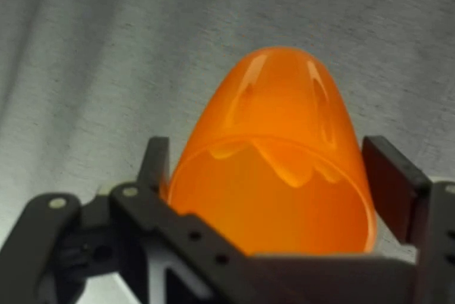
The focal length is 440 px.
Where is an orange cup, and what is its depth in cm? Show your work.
Position in the image: (275, 99)
Edges: (183, 151), (359, 149)
Apparent span = sqrt((359 - 183)^2 + (151 - 149)^2) = 176 px
Physical span: about 6.0 cm
Distance from the camera = focal length * physical span / apparent span = 440 * 6.0 / 176 = 15.0 cm
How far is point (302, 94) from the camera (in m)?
0.16
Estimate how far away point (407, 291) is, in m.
0.09
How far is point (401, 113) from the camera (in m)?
0.90
